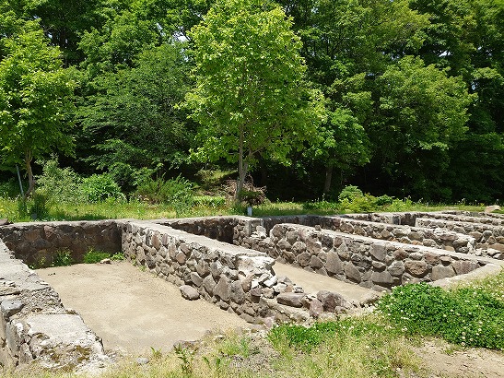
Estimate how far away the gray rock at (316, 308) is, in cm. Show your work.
Edges: (316, 298), (316, 318)
Real size ≈ 24.1 cm
Size in the image = 318 - 298 = 20 px
Focal length ≈ 380 px
Distance from the camera = focal length × real size / size in the image = 380 × 24.1 / 20 = 457.9 cm
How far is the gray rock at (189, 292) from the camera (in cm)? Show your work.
Edges: (180, 292), (199, 292)
Real size ≈ 32.8 cm
Size in the image = 199 - 180 = 19 px
Distance from the camera = focal length × real size / size in the image = 380 × 32.8 / 19 = 656.0 cm
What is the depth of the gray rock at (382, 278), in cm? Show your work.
Edges: (371, 275), (394, 281)
Real size ≈ 42.7 cm
Size in the image = √((394 - 371)² + (281 - 275)²) = 24 px
Distance from the camera = focal length × real size / size in the image = 380 × 42.7 / 24 = 676.1 cm
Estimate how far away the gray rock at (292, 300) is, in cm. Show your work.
Edges: (276, 299), (302, 300)
Real size ≈ 35.1 cm
Size in the image = √((302 - 276)² + (300 - 299)²) = 26 px
Distance from the camera = focal length × real size / size in the image = 380 × 35.1 / 26 = 513.0 cm
